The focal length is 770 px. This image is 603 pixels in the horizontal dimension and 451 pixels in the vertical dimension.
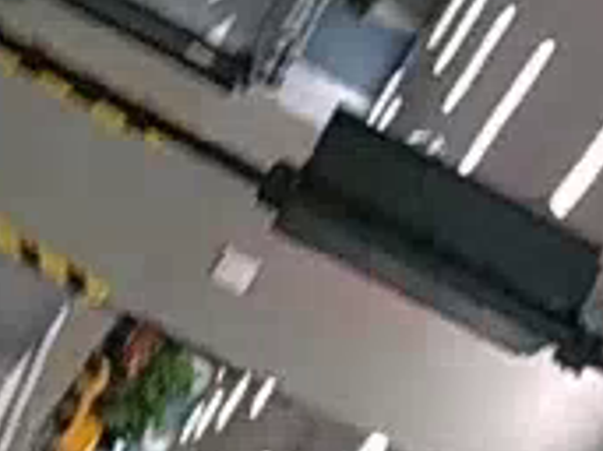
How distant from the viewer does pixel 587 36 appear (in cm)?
560.3

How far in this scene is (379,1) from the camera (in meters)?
13.10

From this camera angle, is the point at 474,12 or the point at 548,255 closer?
the point at 548,255

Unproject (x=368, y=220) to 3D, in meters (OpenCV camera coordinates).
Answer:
(0.145, -0.009, 1.692)

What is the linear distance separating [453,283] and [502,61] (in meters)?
6.27

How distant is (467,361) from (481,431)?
299mm

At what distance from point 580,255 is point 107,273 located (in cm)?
157.6

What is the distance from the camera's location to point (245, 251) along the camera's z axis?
8.386 feet

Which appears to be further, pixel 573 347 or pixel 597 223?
pixel 597 223

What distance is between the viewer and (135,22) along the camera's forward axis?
7.865 ft

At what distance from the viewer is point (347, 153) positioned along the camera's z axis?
1.71 metres

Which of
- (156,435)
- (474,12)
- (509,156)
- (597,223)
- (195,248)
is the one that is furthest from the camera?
(474,12)

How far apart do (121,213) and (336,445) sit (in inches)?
120.13

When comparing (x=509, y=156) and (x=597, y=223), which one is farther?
(x=509, y=156)

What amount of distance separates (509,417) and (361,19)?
1121.3 cm

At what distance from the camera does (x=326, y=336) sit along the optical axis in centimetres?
264.8

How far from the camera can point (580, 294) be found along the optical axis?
175.8cm

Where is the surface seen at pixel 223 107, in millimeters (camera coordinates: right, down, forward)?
(-281, -420, 2767)

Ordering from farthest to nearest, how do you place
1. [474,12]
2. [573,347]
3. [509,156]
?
[474,12], [509,156], [573,347]

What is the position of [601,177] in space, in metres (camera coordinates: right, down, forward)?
(1.593, -0.248, 4.152)

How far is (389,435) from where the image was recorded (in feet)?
9.09

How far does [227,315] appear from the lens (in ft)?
8.70

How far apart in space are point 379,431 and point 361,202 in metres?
1.35
